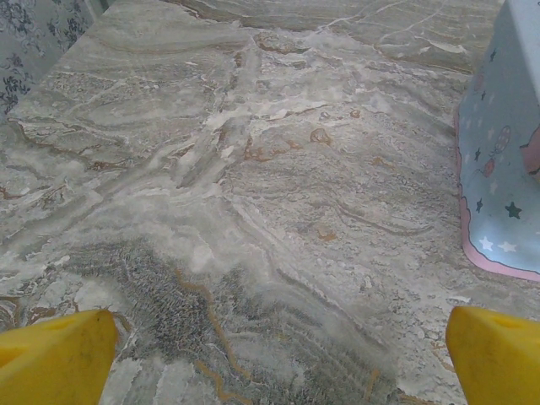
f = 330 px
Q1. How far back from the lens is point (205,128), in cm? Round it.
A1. 23 centimetres

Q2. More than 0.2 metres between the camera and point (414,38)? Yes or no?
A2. yes

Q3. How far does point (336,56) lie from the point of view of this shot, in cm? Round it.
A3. 28 centimetres

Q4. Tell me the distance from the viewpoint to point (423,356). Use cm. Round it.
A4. 14 centimetres

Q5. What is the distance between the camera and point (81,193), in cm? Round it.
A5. 20 centimetres

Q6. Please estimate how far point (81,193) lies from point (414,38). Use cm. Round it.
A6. 29 centimetres

